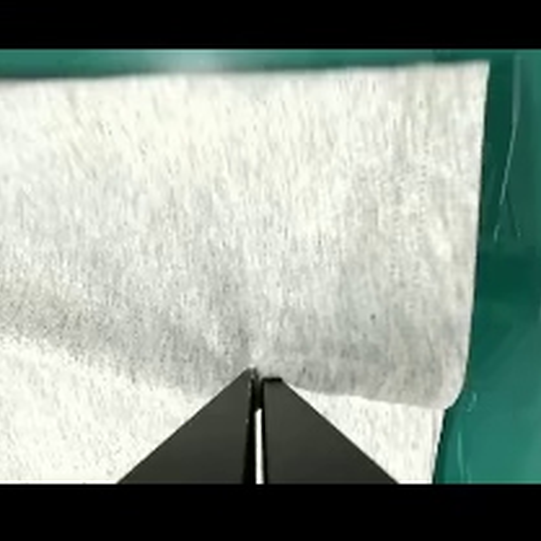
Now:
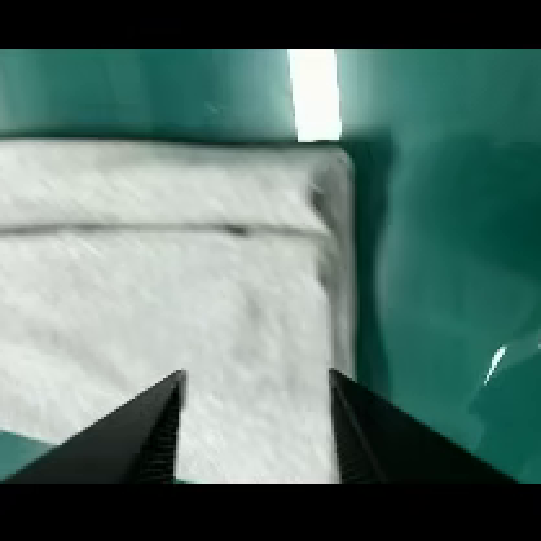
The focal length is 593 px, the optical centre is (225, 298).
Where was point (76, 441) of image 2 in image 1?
on the gripper
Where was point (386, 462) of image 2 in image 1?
on the gripper
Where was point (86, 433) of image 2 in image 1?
on the gripper
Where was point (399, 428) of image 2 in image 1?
on the gripper
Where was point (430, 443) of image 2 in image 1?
on the gripper
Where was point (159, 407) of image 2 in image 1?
on the gripper
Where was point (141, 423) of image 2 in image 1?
on the gripper
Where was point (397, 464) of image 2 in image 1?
on the gripper
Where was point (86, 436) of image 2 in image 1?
on the gripper
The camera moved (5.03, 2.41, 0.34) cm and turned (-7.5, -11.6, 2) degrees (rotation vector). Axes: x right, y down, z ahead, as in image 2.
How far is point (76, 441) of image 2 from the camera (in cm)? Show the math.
Same point in image 1: it moves with the camera, so can't triangulate
Depth by eye ≈ 12.2 cm
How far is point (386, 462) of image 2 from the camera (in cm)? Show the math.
Same point in image 1: it moves with the camera, so can't triangulate
Depth by eye ≈ 11.4 cm
